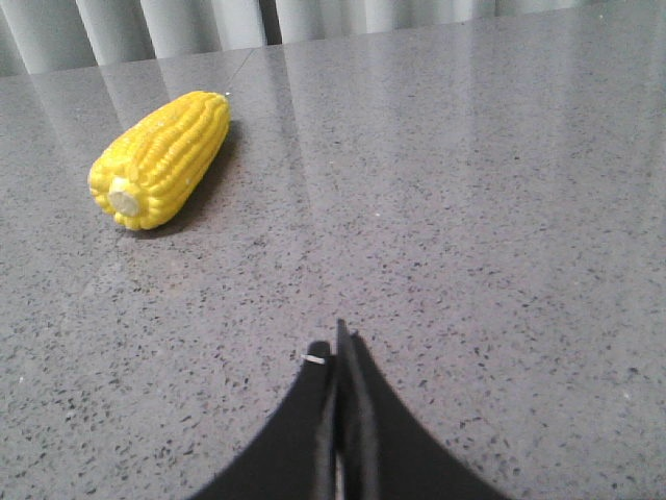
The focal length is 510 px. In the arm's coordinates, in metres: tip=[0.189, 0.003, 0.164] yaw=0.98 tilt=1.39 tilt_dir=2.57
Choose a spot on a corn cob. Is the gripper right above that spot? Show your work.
Corn cob: pixel (160, 158)
Going straight down, the gripper lands: below the picture
Gap right in the picture ≈ -0.099 m
Gap up in the picture ≈ 0.184 m
Picture right, in the arm's axes = (cos(yaw), sin(yaw)) = (cos(0.98), sin(0.98)) = (0.557, 0.830)
Picture up, in the arm's axes = (-sin(yaw), cos(yaw)) = (-0.830, 0.557)
Move = gap right · picture right + gap up · picture up = -0.099 · (0.557, 0.830) + 0.184 · (-0.830, 0.557) = (-0.208, 0.020) m
Goal = tip + move = (0.189, 0.003) + (-0.208, 0.020) = (-0.019, 0.023) m
Length of the move = √((-0.208)² + 0.020²) = 0.209 m
Lined up (within 0.02 m)? 0.209 ≥ 0.02, so no
